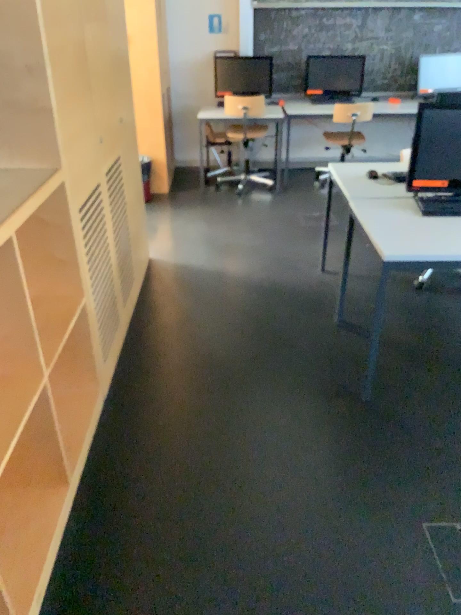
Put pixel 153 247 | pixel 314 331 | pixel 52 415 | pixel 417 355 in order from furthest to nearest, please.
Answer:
1. pixel 153 247
2. pixel 314 331
3. pixel 417 355
4. pixel 52 415

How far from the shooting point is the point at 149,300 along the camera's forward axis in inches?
127

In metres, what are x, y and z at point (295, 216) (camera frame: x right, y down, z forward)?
(0.58, -0.75, 4.61)

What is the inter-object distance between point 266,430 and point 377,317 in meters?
0.67

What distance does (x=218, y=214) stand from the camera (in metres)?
4.67

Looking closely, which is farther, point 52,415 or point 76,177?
point 76,177

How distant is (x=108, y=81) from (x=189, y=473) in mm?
1940

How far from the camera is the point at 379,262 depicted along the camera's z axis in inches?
80.8

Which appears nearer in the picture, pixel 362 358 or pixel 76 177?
pixel 76 177

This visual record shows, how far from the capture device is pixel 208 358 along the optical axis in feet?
8.81

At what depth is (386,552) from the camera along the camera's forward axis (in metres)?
1.70

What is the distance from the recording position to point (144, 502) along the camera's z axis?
6.16 ft

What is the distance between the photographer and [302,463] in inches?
80.1

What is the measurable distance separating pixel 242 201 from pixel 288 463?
335 centimetres

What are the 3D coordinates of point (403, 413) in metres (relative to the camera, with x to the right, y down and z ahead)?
(0.77, 0.50, 2.29)

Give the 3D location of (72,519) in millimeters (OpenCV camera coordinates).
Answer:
(-552, 764, 1819)

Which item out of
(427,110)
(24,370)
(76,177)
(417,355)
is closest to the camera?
(24,370)

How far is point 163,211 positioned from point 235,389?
2.66 metres

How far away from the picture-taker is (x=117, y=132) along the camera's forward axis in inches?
116

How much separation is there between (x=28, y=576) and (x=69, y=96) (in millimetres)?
1670

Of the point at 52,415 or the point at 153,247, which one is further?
the point at 153,247

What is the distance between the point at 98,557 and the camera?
169cm

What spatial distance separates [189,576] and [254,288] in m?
2.01
